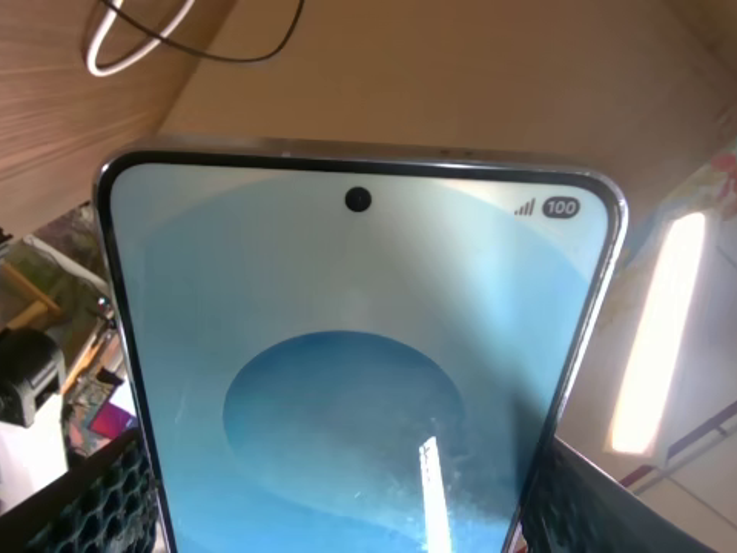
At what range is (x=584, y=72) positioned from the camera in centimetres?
80.5

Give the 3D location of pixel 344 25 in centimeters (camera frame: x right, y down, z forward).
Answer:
(-3.8, -39.3, 77.7)

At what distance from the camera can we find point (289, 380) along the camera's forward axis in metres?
0.079

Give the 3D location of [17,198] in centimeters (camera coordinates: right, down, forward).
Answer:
(-40.1, -8.9, 54.4)

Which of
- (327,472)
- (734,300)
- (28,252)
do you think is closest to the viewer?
(327,472)

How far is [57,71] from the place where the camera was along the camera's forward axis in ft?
1.458

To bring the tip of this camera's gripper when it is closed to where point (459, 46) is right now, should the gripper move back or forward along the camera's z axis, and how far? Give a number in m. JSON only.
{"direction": "forward", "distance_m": 0.693}

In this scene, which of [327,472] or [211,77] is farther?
[211,77]

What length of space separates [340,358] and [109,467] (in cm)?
3.8

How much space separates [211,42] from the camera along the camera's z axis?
0.797 m

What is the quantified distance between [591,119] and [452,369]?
88.0cm

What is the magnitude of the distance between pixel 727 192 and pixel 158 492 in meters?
3.402

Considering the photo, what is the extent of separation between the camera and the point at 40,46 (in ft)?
1.300

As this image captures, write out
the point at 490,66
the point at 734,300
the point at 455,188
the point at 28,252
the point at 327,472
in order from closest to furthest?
the point at 455,188, the point at 327,472, the point at 490,66, the point at 28,252, the point at 734,300

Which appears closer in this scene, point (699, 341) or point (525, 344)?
point (525, 344)

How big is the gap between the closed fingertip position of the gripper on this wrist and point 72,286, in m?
2.137

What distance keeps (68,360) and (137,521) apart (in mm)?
2087

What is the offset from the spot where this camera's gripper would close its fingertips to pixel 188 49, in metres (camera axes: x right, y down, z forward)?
(-0.254, -0.359, 0.605)

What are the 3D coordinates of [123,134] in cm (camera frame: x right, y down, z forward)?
(-36.4, -21.1, 71.8)

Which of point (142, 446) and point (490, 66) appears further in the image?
point (490, 66)

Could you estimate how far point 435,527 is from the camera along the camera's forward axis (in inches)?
3.70

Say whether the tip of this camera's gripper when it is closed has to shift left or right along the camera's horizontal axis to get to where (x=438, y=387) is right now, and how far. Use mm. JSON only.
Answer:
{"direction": "right", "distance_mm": 17}

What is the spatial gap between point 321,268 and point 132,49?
609 mm

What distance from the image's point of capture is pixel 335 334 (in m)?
0.075

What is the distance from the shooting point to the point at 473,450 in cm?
8.6

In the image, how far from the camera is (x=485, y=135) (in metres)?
0.851

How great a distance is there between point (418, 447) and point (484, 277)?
0.033m
